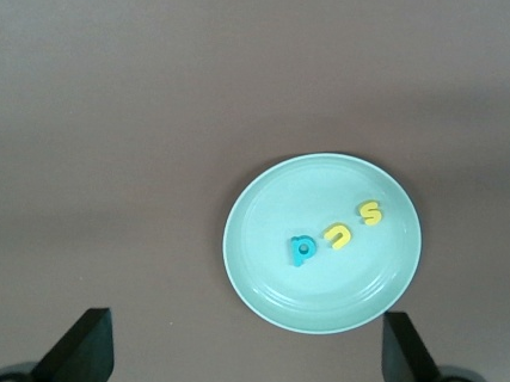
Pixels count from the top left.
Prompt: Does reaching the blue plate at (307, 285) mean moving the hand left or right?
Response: right

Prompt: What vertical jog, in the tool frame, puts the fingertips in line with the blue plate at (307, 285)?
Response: It's 4.7 in down.

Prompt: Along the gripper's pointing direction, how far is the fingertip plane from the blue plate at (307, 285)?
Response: The blue plate at (307, 285) is 12.6 in ahead.

